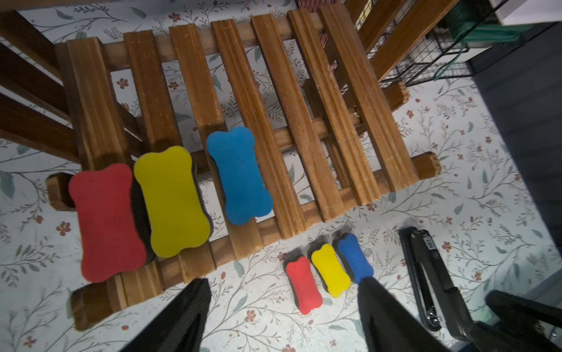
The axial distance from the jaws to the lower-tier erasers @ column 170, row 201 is 5.4 centimeters.
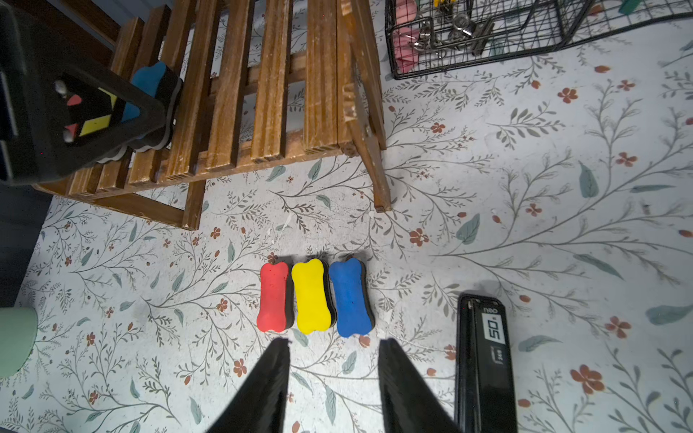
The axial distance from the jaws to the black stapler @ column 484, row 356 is 5.9 centimeters.
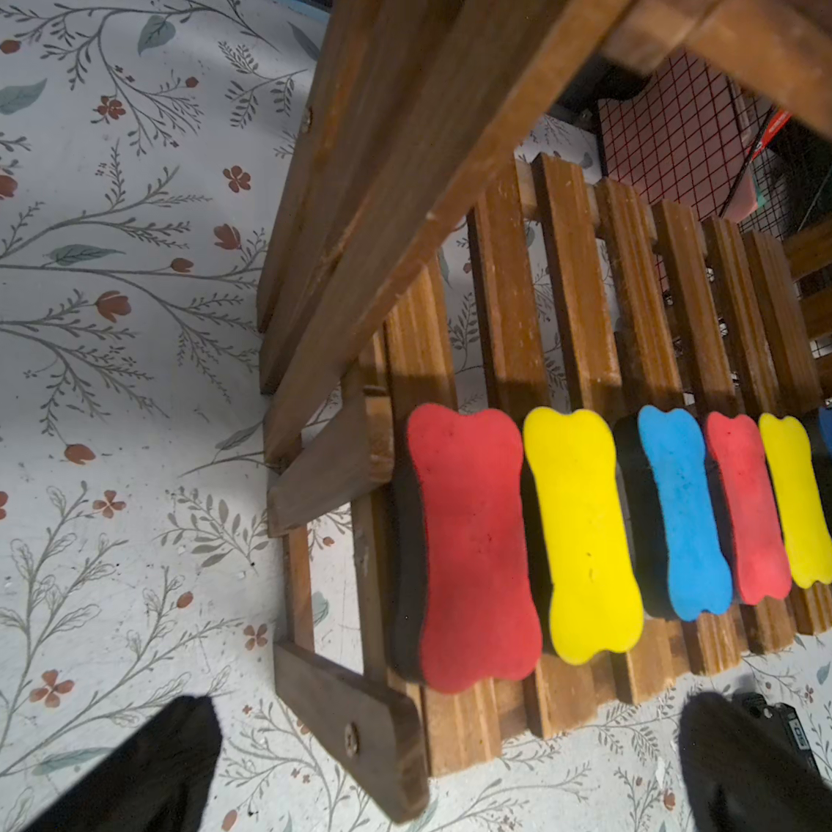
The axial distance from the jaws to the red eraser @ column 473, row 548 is 4.0 centimeters.
